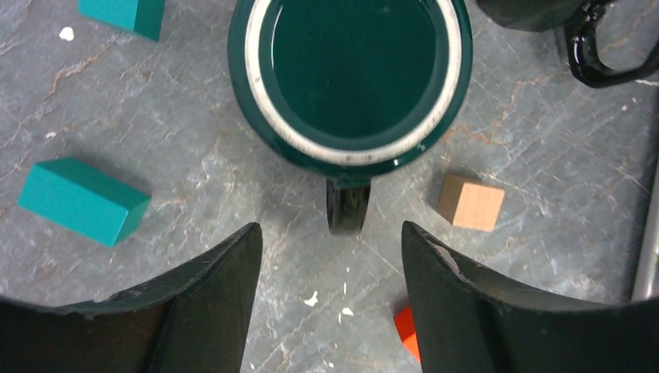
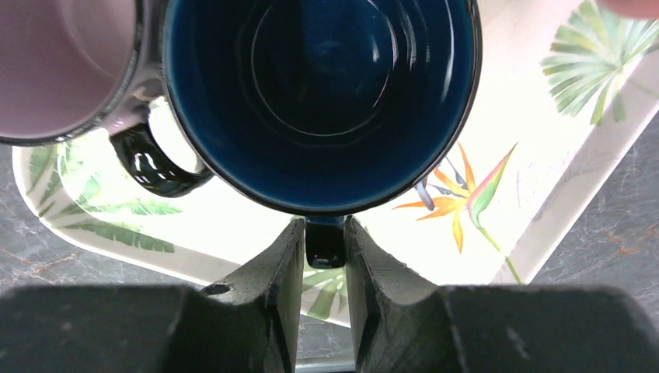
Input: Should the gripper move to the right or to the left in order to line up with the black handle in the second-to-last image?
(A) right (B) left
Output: A
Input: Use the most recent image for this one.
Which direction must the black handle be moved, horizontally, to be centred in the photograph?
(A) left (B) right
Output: B
